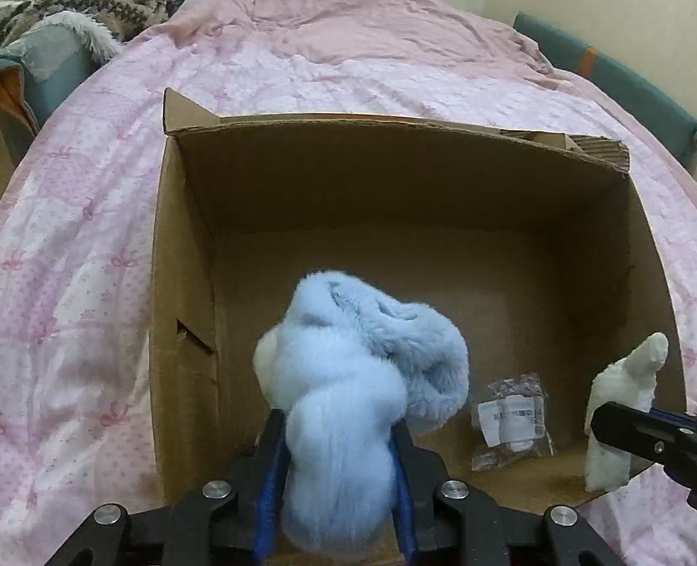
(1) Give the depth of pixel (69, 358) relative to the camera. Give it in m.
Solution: About 0.205 metres.
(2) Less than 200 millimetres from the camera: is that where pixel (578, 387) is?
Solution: nope
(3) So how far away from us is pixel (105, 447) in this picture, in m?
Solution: It's about 0.175 metres away.
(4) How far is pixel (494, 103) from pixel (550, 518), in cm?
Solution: My estimate is 76.5 centimetres.
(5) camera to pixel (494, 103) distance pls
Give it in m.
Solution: 0.648 metres or so.
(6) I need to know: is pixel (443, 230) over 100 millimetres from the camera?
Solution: yep
